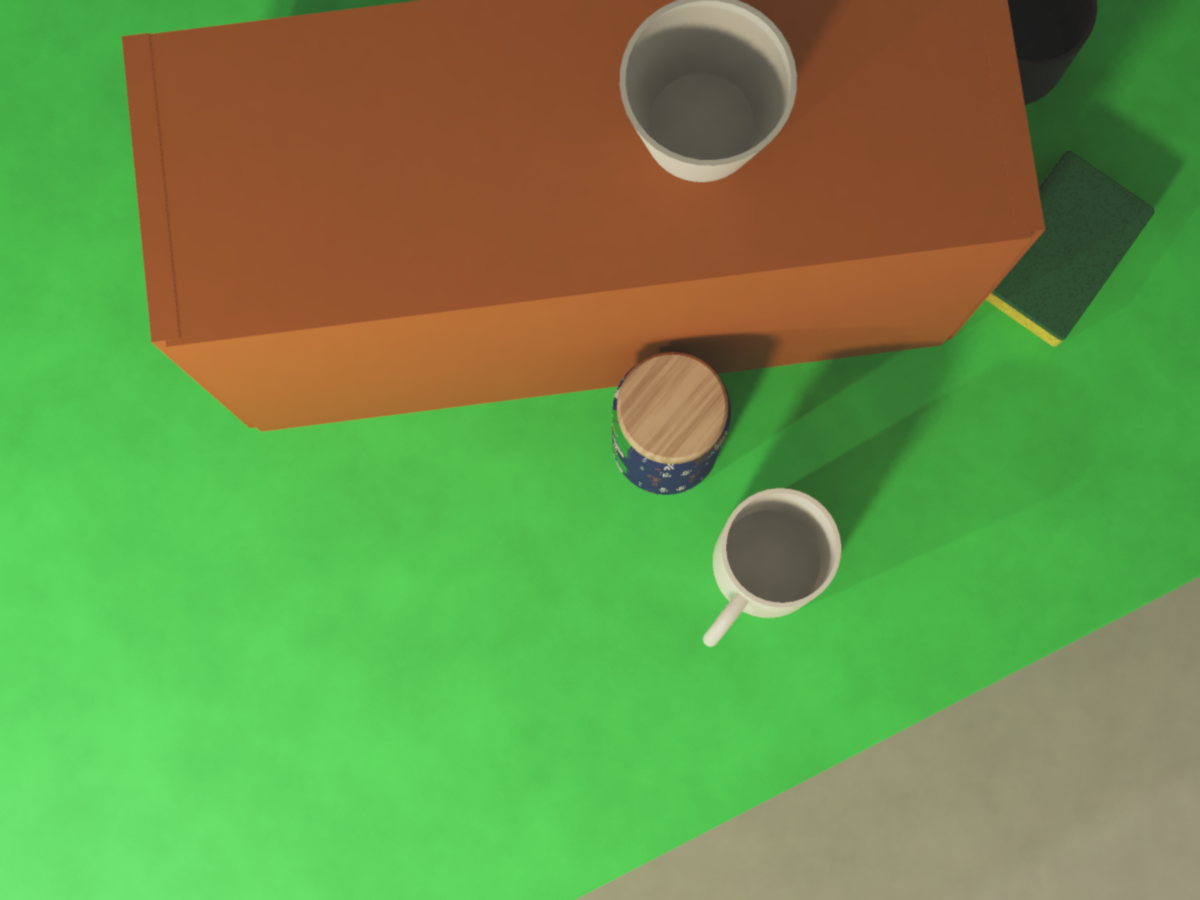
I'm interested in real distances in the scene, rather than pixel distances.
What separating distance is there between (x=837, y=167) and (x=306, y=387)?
1.203 ft

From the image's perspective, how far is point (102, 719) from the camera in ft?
4.444

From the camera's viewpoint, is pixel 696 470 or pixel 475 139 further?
pixel 696 470

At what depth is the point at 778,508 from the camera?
1351 mm

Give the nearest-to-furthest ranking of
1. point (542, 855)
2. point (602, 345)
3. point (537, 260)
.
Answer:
1. point (537, 260)
2. point (602, 345)
3. point (542, 855)

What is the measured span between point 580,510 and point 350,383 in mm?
205

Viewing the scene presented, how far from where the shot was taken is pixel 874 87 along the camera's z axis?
110.5 cm

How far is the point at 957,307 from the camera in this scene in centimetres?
126.1

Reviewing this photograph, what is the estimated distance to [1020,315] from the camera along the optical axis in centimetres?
137.4

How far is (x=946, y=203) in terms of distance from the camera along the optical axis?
109.5cm

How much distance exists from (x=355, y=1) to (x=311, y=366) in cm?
36.3

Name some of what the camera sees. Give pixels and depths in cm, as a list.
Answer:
- cup (707, 86): 110.1 cm
- mug (773, 557): 136.5 cm

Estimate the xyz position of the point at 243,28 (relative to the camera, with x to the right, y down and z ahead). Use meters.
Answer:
(-0.199, -0.235, 1.111)

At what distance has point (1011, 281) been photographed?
1.368 meters

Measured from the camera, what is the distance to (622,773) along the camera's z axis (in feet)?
4.423

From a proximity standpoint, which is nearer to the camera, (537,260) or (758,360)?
(537,260)

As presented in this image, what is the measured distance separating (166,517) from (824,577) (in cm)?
45.3

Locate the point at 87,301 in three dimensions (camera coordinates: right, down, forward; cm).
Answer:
(-35.9, -10.4, 139.7)
